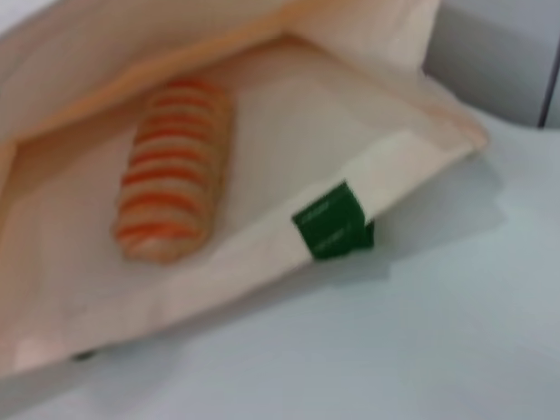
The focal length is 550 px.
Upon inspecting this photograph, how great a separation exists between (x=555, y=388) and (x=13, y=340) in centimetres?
29.1

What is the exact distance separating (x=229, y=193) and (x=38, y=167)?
0.16 meters

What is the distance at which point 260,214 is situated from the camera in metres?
0.35

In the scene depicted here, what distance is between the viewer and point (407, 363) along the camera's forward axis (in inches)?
11.06

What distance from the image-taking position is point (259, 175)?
36.6 centimetres

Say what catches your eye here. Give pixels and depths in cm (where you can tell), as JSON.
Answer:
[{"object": "bread", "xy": [171, 167], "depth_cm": 34.3}, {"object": "green tag", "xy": [334, 220], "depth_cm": 31.0}, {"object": "open bag", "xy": [373, 101]}]

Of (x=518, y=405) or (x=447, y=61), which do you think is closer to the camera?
(x=518, y=405)

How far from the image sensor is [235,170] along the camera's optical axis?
1.226 feet

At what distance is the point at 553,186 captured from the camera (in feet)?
1.07

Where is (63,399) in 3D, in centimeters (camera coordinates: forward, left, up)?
(31.1, 12.1, -10.6)

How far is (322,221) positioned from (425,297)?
7.0 centimetres

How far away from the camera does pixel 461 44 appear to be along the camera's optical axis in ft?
1.25

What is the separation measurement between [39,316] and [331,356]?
0.576ft

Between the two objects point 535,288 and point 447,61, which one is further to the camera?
point 447,61

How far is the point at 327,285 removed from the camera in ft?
1.04

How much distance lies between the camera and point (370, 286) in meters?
0.31

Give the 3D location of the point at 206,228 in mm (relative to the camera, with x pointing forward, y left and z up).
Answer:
(336, 45, -11)
